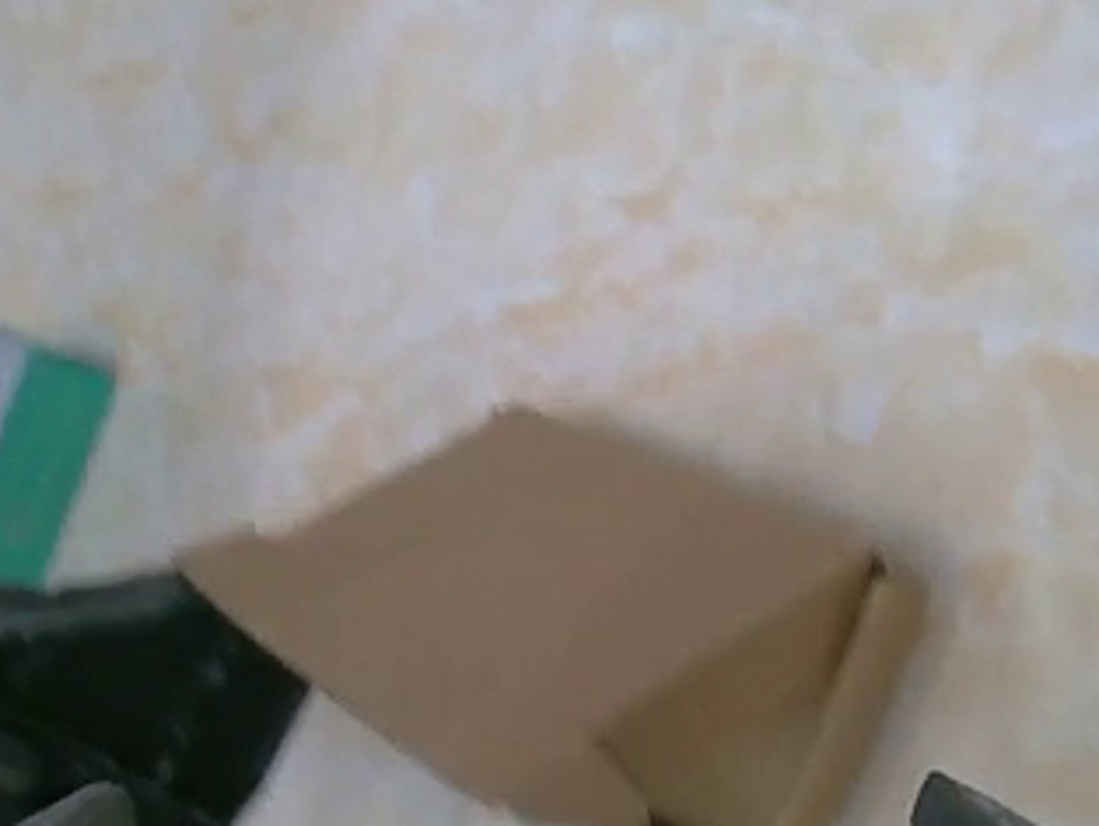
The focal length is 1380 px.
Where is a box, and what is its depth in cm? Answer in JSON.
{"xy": [638, 649], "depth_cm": 27.3}
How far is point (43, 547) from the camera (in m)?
0.55
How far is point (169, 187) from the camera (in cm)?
54.2
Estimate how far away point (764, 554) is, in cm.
30.1
